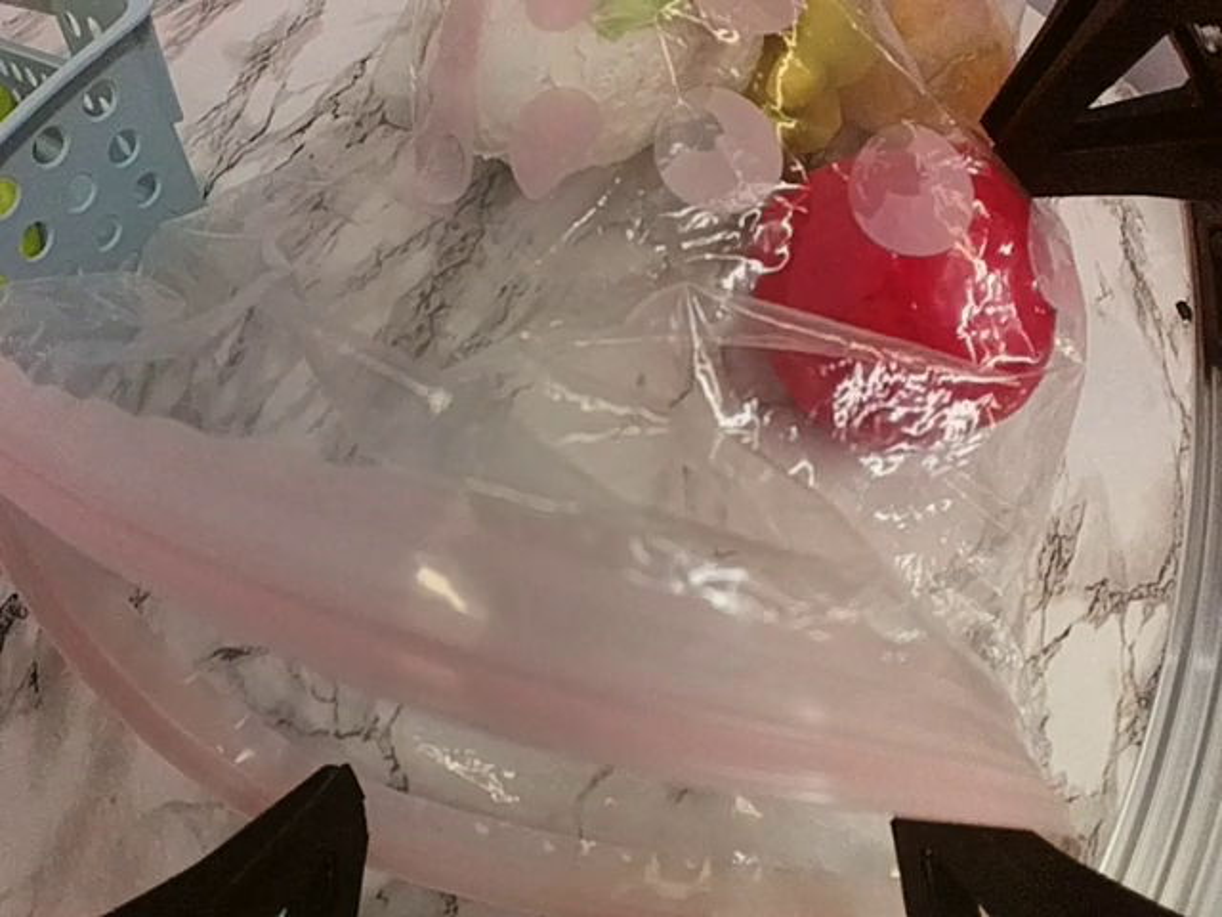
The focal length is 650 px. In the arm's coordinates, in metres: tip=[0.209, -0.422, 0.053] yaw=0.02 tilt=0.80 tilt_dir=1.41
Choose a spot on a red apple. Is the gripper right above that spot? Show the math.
Red apple: pixel (909, 243)
Where the gripper would land: (597, 779)
Gap right in the picture ≈ 0.058 m
Gap up in the picture ≈ 0.104 m
Picture right, in the arm's axes = (cos(yaw), sin(yaw)) = (cos(0.02), sin(0.02)) = (1.000, 0.020)
Picture up, in the arm's axes = (-sin(yaw), cos(yaw)) = (-0.020, 1.000)
Move = gap right · picture right + gap up · picture up = 0.058 · (1.000, 0.020) + 0.104 · (-0.020, 1.000) = (0.056, 0.105) m
Target = tip + move = (0.209, -0.422) + (0.056, 0.105) = (0.265, -0.317) m
Distance to move = √(0.056² + 0.105²) = 0.119 m
Lined up (within 0.02 m)? 0.119 ≥ 0.02, so no
